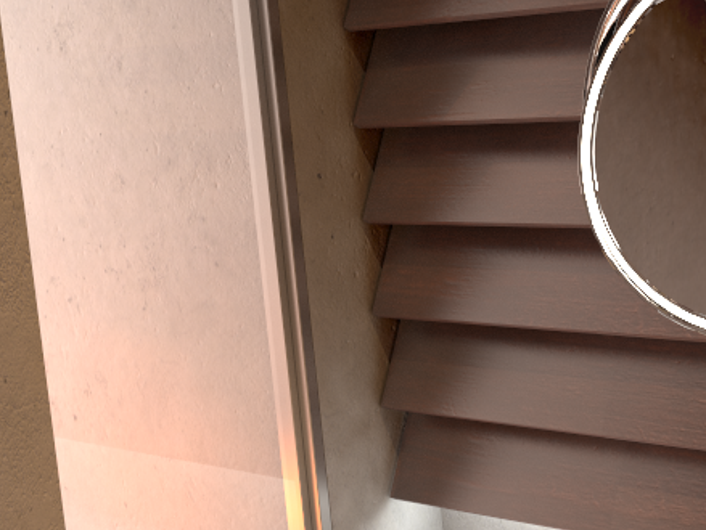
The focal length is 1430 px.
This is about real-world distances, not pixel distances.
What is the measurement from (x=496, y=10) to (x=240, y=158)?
0.53 meters

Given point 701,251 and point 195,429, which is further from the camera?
point 195,429

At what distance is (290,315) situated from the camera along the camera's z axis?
2.70 metres

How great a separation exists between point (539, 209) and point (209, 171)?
0.59m

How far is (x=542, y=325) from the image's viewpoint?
259cm

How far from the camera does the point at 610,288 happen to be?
253cm

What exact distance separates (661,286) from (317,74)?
2160 mm

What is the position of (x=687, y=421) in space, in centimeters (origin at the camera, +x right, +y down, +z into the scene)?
(57, 27, 247)

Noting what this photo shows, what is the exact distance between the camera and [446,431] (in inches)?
113

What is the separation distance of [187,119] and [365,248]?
1.71 feet

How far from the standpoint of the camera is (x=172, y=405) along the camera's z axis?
8.14 feet

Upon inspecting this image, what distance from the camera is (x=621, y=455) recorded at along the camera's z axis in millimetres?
2624

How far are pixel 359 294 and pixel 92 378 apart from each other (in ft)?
2.18

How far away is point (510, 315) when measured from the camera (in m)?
2.64

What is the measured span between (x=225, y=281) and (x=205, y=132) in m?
0.27

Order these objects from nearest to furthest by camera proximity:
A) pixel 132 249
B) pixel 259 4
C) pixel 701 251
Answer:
pixel 701 251 < pixel 132 249 < pixel 259 4

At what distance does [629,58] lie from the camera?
607mm

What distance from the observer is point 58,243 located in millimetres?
2273

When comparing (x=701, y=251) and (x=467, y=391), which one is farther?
(x=467, y=391)

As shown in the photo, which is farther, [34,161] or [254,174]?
[254,174]

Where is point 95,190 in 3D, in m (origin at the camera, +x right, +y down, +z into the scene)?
(-0.42, -0.12, 2.33)

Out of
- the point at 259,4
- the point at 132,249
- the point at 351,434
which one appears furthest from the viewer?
the point at 351,434

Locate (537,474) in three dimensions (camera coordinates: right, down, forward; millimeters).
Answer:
(347, 394, 2716)
